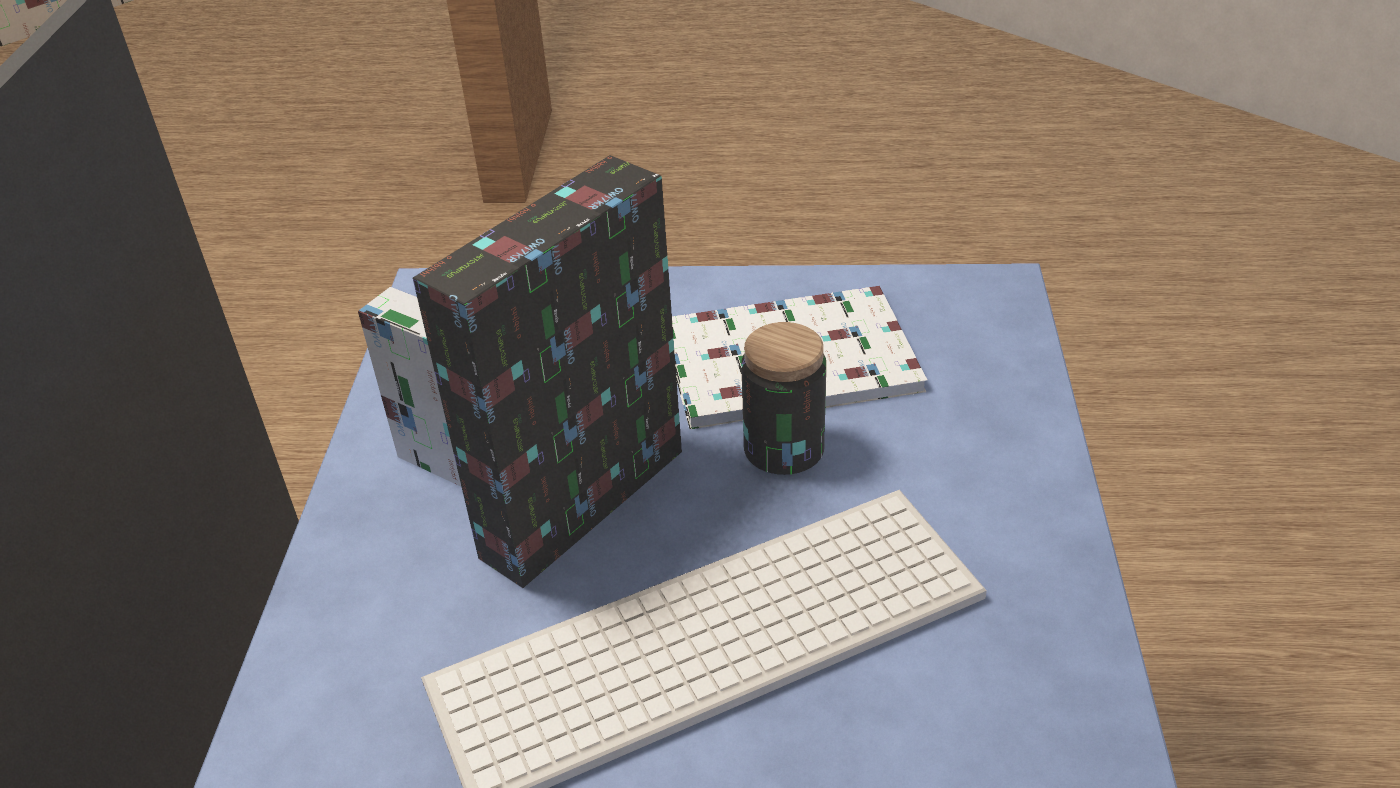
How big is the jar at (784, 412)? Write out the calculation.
Actual span: about 13.7 cm
Edges: (784, 322), (784, 474)
Apparent span = 474 - 322 = 152 px
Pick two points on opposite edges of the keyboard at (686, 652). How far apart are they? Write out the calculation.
Actual span: about 43.0 cm
Edges: (447, 746), (950, 549)
Apparent span = sqrt((950 - 447)^2 + (746 - 549)^2) = 540 px
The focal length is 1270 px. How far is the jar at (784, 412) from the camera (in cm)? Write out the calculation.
Distance from the camera = focal length * actual span / apparent span = 1270 * 13.7 / 152 = 114.5 cm
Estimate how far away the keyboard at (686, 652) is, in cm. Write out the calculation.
Distance from the camera = focal length * actual span / apparent span = 1270 * 43.0 / 540 = 101.1 cm
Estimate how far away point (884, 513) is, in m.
1.088
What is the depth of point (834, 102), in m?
3.498
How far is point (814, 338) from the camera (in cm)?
109.9
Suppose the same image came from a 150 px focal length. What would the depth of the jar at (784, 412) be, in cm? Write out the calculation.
Distance from the camera = focal length * actual span / apparent span = 150 * 13.7 / 152 = 13.5 cm
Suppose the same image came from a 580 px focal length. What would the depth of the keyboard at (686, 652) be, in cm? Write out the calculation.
Distance from the camera = focal length * actual span / apparent span = 580 * 43.0 / 540 = 46.2 cm
